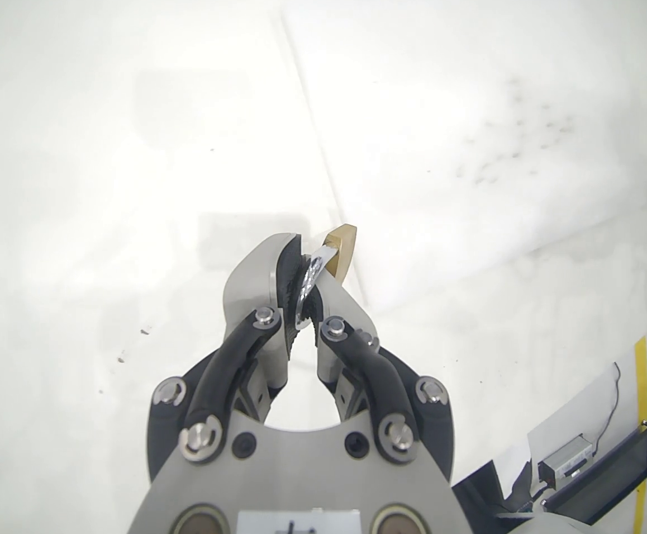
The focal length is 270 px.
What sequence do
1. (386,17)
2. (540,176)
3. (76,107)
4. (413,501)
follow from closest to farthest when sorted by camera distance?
(413,501), (76,107), (386,17), (540,176)

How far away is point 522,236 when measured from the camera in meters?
0.21

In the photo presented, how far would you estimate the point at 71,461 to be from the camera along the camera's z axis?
16.0 cm

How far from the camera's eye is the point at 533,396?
0.839ft

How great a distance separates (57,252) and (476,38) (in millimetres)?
303

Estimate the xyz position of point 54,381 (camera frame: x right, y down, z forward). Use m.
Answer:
(-0.168, 0.072, 0.149)

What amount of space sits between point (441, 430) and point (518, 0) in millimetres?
290

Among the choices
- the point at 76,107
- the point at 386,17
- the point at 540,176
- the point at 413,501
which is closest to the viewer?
the point at 413,501

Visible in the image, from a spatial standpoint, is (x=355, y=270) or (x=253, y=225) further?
(x=355, y=270)

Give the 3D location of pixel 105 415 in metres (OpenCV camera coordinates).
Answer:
(-0.142, 0.097, 0.161)

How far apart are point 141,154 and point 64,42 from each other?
0.07 m

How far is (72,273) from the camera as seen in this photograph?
0.467 ft

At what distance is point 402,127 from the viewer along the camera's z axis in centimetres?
17.5

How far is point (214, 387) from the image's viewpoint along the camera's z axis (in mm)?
70

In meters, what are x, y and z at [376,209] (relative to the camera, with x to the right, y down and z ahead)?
(0.035, -0.039, 0.181)

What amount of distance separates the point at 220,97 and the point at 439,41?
0.490 feet

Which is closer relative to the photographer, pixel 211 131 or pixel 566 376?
pixel 211 131

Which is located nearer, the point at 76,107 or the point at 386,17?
the point at 76,107

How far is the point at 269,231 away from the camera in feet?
0.55

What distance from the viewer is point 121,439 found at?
0.545 ft

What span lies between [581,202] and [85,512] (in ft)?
1.52

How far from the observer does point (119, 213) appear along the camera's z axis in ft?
0.47

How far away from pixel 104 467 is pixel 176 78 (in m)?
0.26
